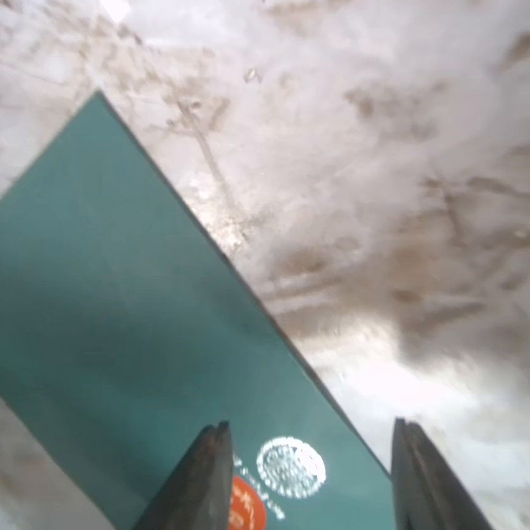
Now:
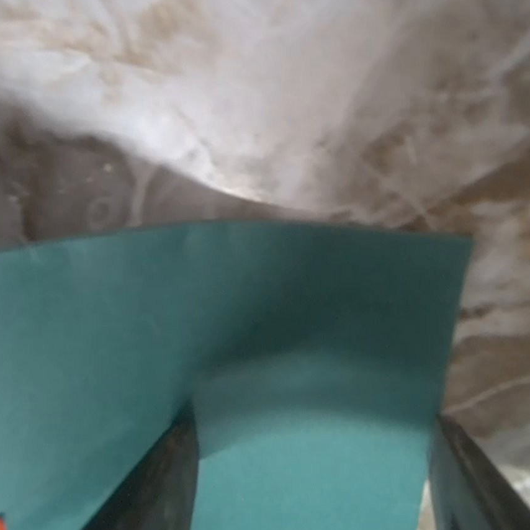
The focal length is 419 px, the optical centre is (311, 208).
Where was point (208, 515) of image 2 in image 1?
out of view
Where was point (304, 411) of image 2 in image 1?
out of view
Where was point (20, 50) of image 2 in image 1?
out of view
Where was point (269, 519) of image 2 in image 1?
out of view
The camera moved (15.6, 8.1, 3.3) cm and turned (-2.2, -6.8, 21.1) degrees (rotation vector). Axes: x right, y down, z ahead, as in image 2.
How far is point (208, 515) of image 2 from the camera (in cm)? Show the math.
Same point in image 1: out of view, so can't triangulate
Depth by eye ≈ 10.7 cm
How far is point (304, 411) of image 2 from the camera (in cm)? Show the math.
Same point in image 1: out of view, so can't triangulate
Depth by eye ≈ 9.3 cm
